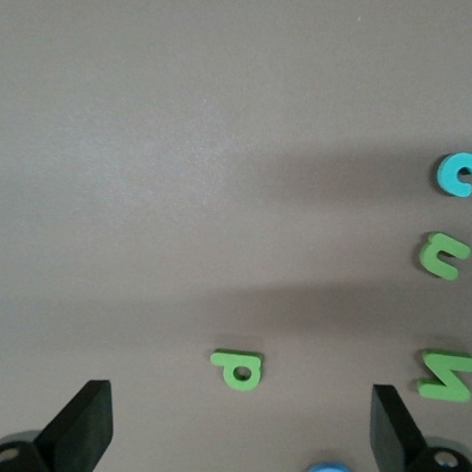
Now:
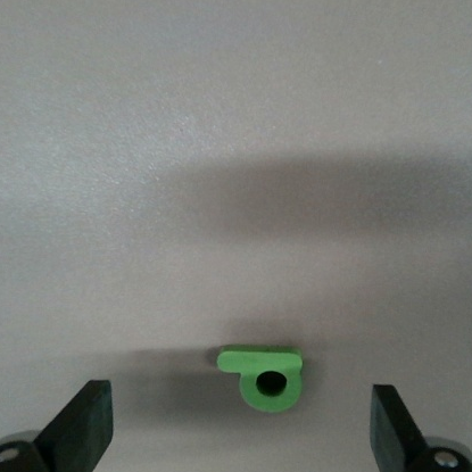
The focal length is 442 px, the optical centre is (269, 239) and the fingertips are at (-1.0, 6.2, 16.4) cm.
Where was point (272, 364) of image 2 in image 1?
[243, 362]
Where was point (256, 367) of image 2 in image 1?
[233, 363]
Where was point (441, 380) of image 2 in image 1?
[349, 378]
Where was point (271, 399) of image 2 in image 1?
[241, 382]
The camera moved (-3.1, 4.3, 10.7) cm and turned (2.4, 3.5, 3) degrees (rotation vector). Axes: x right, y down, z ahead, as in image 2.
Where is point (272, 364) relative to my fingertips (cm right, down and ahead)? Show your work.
Same point in image 1: (243, 362)
Lens distortion: small
Without the rotation = (243, 362) rotated by (-2.4, -3.5, -3) degrees = (222, 385)
Shift in x = 222 - 272 = -50 px
Pixels from centre = 222 - 269 = -47 px
Depth = (focal length × move right - pixels from centre × move ahead) / shift = (442 × (-3.1) - (-47) × 10.7) / (-50) = (-1370.2 - (-502.9)) / (-50) = -867.3 / (-50) = 17.3 cm
Right of the camera = (x - centre x) × depth / focal length = (272 - 269) × 17.3 / 442 = 0.1 cm
Down from the camera = (y - centre y) × depth / focal length = (364 - 239) × 17.3 / 442 = 4.9 cm
Offset = (right, down, depth) - fingertips = (0.1, 4.9, 17.3) - (-1.0, 6.2, 16.4) = (1.1, -1.3, 0.9) cm
Would closing now pinch that exact spot? maybe
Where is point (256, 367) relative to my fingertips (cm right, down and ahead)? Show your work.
Same point in image 1: (233, 363)
Lens distortion: small
Without the rotation = (233, 363) rotated by (-2.4, -3.5, -3) degrees = (212, 387)
Shift in x = 212 - 256 = -44 px
Pixels from centre = 212 - 269 = -57 px
Depth = (focal length × move right - pixels from centre × move ahead) / shift = (442 × (-3.1) - (-57) × 10.7) / (-44) = (-1370.2 - (-609.9)) / (-44) = -760.3 / (-44) = 17.3 cm
Right of the camera = (x - centre x) × depth / focal length = (256 - 269) × 17.3 / 442 = -0.5 cm
Down from the camera = (y - centre y) × depth / focal length = (367 - 239) × 17.3 / 442 = 5.0 cm
Offset = (right, down, depth) - fingertips = (-0.5, 5.0, 17.3) - (-1.0, 6.2, 16.4) = (0.5, -1.2, 0.9) cm
Would closing now pinch that exact spot? maybe
